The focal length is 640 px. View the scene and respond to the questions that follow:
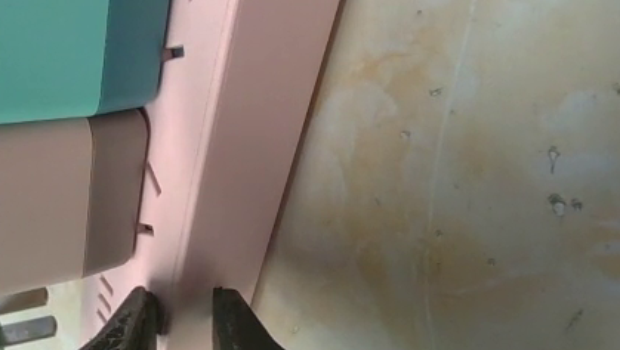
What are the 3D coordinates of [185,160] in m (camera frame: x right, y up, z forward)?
(-0.024, 0.003, 0.123)

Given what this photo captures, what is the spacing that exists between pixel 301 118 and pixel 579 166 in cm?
5.2

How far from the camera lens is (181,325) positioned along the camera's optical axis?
0.144 m

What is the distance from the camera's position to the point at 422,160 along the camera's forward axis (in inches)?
4.66

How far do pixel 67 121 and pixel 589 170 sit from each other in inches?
3.50

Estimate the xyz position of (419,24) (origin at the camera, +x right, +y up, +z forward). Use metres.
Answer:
(0.018, 0.025, 0.114)

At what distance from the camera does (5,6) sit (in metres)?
0.100

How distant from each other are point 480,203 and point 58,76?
76 millimetres

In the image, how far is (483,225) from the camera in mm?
112

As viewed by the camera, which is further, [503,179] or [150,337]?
[150,337]

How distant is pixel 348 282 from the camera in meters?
0.137

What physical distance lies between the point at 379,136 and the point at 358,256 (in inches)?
1.00

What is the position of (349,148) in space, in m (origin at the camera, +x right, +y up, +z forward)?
(0.007, 0.005, 0.130)

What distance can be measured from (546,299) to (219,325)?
2.26 inches

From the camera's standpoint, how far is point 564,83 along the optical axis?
0.098m

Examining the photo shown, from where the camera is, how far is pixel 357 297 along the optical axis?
0.136 meters

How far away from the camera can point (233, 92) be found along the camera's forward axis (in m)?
0.115

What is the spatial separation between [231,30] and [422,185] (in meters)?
0.044

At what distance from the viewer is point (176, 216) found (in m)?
0.129

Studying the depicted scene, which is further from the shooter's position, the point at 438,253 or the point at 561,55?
the point at 438,253
